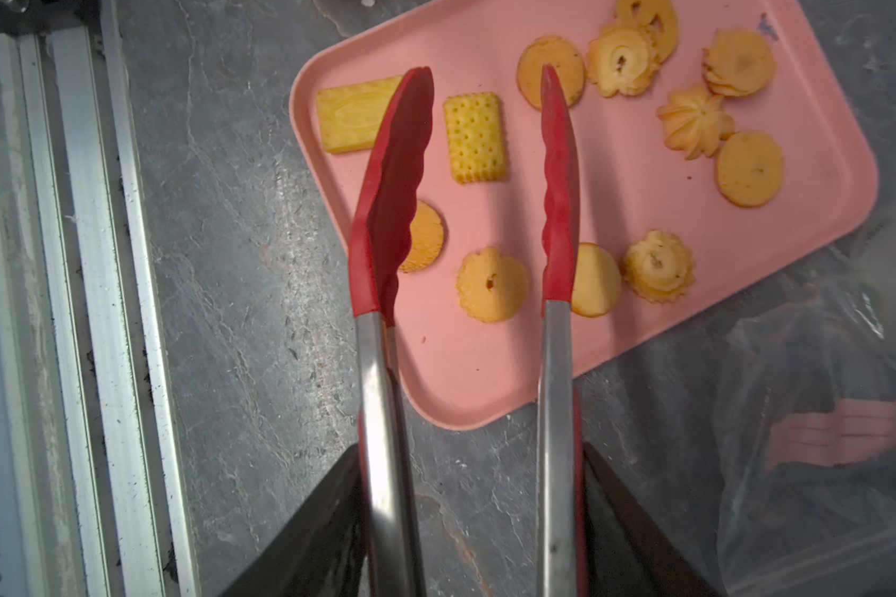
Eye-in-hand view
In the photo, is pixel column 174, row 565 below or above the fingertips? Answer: Below
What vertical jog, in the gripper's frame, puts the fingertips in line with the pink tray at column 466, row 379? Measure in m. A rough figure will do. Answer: Down by 0.06m
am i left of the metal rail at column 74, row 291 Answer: No
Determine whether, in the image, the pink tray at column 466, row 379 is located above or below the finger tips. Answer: Above
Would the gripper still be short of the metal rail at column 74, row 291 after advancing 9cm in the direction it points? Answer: Yes
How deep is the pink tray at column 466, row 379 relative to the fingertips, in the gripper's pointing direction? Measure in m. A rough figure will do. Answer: Approx. 0.10m
